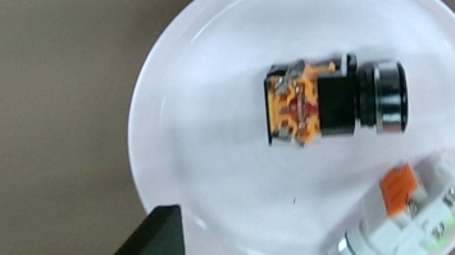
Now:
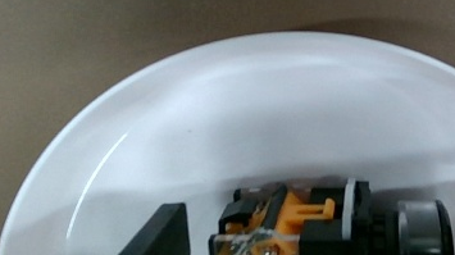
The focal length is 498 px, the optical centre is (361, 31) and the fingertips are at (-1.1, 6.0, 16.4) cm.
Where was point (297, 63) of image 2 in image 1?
out of view
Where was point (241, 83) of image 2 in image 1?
out of view
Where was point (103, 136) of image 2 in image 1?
[191, 31]
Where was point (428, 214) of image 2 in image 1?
[391, 68]
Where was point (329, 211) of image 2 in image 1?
[332, 68]
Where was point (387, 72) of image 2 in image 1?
out of view
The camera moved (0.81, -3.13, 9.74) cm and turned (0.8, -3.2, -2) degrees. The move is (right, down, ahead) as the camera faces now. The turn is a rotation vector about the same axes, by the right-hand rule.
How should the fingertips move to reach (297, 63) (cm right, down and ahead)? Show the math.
Same point in image 1: out of view, so can't triangulate
Depth by eye ≈ 14.6 cm
Right of the camera = (x - centre x) × depth / focal length = (297 - 361) × 14.6 / 498 = -1.9 cm
Down from the camera = (y - centre y) × depth / focal length = (63 - 31) × 14.6 / 498 = 0.9 cm
Offset = (right, down, depth) - fingertips = (-1.9, 0.9, 14.6) - (-1.1, 6.0, 16.4) = (-0.8, -5.1, -1.8) cm
Between the fingers? no
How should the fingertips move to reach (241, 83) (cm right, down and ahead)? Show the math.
Same point in image 1: out of view, so can't triangulate
Depth by eye ≈ 14.7 cm
Right of the camera = (x - centre x) × depth / focal length = (241 - 361) × 14.7 / 498 = -3.5 cm
Down from the camera = (y - centre y) × depth / focal length = (83 - 31) × 14.7 / 498 = 1.5 cm
Offset = (right, down, depth) - fingertips = (-3.5, 1.5, 14.7) - (-1.1, 6.0, 16.4) = (-2.4, -4.5, -1.7) cm
Between the fingers? no
